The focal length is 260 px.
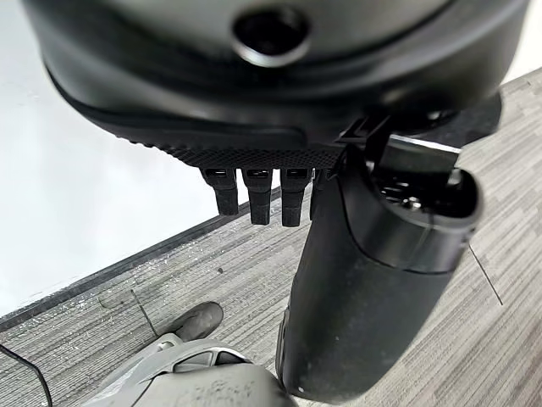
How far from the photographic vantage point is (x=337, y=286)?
0.07 metres

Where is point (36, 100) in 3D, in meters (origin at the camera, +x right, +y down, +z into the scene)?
(-0.227, -0.104, 0.234)

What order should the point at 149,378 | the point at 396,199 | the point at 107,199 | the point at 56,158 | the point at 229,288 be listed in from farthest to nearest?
1. the point at 229,288
2. the point at 107,199
3. the point at 56,158
4. the point at 149,378
5. the point at 396,199

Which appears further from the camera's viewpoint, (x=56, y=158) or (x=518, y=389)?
(x=518, y=389)

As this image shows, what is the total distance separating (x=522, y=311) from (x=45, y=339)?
1.28 metres

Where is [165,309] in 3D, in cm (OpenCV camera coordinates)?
(-24.0, 19.6, 52.5)

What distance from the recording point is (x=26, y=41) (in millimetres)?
197

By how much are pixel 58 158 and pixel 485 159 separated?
122.7 centimetres

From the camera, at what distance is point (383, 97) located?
47 millimetres

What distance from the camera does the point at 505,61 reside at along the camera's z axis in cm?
4.5

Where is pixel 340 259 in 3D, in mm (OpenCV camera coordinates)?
(14, 12, 65)

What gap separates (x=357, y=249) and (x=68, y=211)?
16.75 inches

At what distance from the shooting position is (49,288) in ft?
1.50

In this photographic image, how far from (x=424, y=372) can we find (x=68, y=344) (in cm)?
81.2

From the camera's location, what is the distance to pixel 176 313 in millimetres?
531

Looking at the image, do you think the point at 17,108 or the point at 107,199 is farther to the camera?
the point at 107,199

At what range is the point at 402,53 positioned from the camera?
41mm

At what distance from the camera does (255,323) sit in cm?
57.3

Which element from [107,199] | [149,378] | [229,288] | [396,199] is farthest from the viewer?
[229,288]

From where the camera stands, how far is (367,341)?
2.69 inches

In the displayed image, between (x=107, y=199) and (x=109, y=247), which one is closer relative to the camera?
(x=107, y=199)

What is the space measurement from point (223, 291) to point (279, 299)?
0.13m

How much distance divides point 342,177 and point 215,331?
0.57m
